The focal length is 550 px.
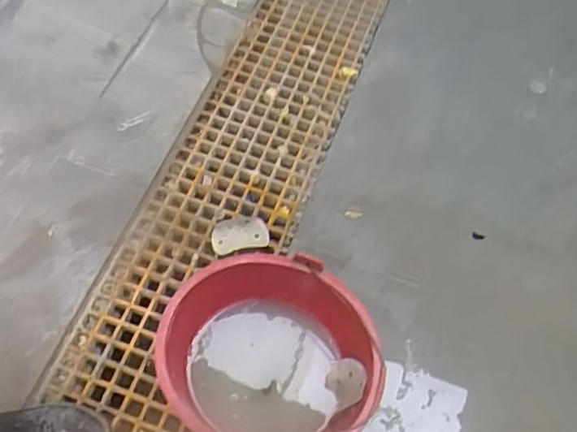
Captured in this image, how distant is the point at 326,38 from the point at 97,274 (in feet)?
2.683

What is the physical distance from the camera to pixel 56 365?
1.053 metres

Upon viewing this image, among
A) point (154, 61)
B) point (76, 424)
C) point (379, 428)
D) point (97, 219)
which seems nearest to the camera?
point (76, 424)

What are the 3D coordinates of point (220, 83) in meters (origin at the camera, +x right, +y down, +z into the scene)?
(-0.168, -0.329, 1.370)

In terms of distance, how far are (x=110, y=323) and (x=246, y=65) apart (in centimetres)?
70.7

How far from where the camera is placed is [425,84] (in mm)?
1387

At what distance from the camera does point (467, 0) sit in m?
1.507

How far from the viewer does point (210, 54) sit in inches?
55.50

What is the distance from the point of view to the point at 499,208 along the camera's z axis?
125.3 cm

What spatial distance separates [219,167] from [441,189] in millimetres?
511

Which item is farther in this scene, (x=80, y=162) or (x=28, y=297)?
(x=80, y=162)

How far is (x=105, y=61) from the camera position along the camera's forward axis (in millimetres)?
1389

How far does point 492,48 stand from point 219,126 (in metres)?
0.752

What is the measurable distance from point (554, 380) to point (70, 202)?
106.5 cm

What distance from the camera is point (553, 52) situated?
145.1 cm

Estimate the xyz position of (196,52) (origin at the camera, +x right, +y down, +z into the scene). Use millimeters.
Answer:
(-234, -415, 1404)

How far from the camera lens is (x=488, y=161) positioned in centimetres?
130.6

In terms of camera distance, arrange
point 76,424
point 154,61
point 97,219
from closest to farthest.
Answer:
point 76,424
point 97,219
point 154,61

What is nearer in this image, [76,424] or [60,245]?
[76,424]

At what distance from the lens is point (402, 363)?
110.3cm

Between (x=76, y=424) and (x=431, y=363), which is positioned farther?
(x=431, y=363)

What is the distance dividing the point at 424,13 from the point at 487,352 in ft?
2.966

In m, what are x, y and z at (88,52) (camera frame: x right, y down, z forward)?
(-0.509, -0.418, 1.412)
